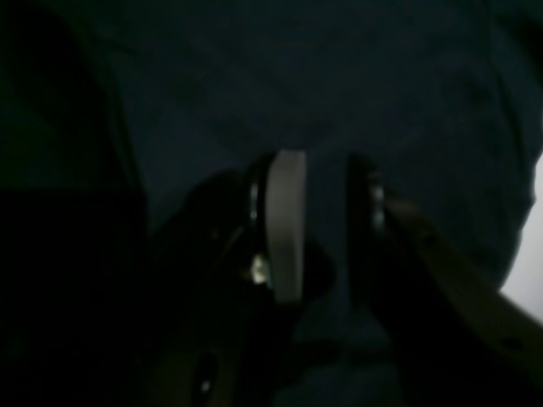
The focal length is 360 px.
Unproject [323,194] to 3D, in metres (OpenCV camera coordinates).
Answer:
(0.025, -0.004, 0.166)

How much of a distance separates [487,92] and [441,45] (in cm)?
5.7

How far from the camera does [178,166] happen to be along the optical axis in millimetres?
135

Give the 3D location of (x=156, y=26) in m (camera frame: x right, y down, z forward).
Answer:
(-0.040, -0.064, 0.136)

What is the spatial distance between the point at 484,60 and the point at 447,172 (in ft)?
0.289

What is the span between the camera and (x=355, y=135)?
17.4 cm

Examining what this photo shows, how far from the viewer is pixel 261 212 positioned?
0.088 meters

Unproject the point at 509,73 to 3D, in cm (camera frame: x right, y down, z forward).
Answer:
(17.9, -9.9, 24.7)

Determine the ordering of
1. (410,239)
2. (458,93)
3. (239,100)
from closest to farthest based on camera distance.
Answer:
(410,239) < (239,100) < (458,93)

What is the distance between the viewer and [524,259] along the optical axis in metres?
0.294

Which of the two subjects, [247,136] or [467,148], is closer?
[247,136]

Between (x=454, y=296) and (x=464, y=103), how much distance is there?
0.198 meters

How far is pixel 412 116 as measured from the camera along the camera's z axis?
192 millimetres

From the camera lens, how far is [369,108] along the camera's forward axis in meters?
0.177

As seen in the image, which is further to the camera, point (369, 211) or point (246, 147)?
point (246, 147)

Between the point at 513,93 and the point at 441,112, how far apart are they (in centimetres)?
9.6

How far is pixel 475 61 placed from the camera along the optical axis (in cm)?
21.9

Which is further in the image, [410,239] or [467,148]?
[467,148]

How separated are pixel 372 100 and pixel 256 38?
0.065 metres

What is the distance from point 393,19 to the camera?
0.612ft

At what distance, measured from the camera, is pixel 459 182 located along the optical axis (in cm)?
21.8

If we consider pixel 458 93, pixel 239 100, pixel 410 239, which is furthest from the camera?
pixel 458 93

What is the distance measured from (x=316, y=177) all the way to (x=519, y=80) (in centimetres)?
21.2
